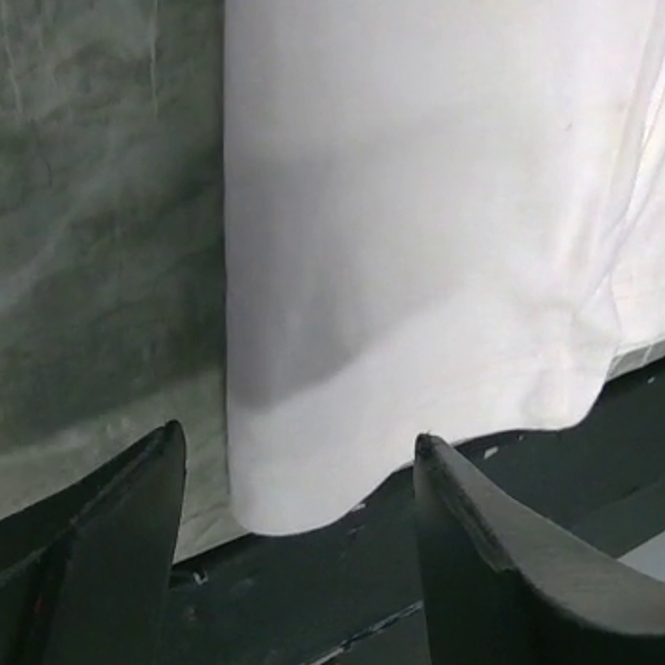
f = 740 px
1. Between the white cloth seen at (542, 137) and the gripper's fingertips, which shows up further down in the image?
In the image, the gripper's fingertips appear further down.
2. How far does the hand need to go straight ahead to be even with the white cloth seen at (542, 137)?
It's 75 mm.
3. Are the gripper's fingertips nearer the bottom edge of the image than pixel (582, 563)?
No.
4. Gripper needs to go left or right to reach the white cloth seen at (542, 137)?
My answer: right.
